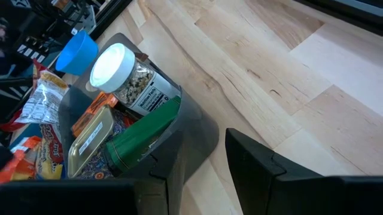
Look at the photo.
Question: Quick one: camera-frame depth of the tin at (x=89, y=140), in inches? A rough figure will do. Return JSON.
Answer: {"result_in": 7}

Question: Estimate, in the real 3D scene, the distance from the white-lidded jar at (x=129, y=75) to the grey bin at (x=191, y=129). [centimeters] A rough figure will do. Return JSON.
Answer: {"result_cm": 7}

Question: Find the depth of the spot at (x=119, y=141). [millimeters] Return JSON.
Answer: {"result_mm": 155}

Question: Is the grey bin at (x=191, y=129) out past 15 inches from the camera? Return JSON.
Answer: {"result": false}

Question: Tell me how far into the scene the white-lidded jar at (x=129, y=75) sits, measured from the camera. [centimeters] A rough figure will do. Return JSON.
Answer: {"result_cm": 17}

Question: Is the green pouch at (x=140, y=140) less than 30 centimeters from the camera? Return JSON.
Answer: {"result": true}

